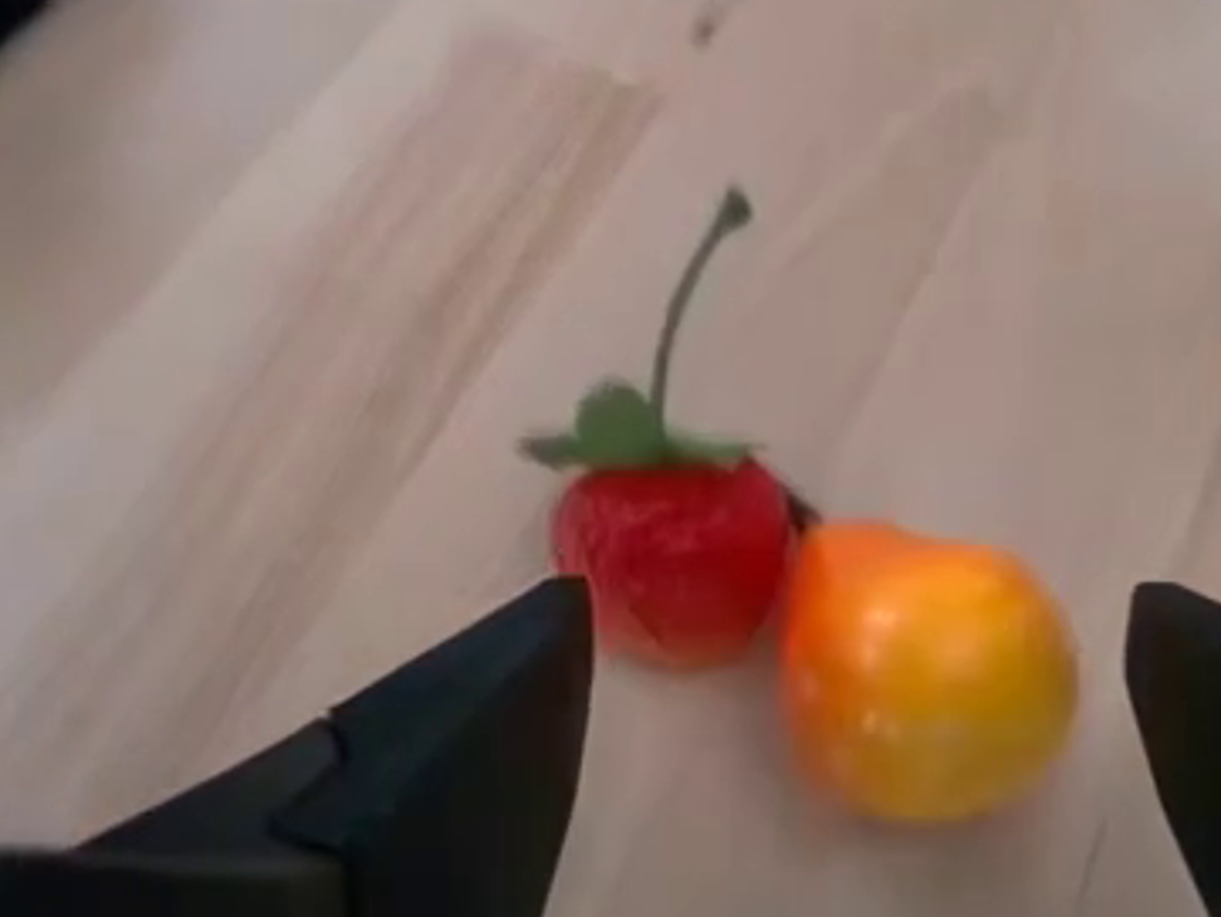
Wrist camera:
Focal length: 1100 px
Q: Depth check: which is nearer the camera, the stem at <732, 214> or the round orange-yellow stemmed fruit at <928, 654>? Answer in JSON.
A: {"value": "round orange-yellow stemmed fruit"}
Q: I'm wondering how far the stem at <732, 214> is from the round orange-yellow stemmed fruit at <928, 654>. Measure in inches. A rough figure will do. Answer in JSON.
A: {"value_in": 3}
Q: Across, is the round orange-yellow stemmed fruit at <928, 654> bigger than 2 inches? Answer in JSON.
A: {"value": false}
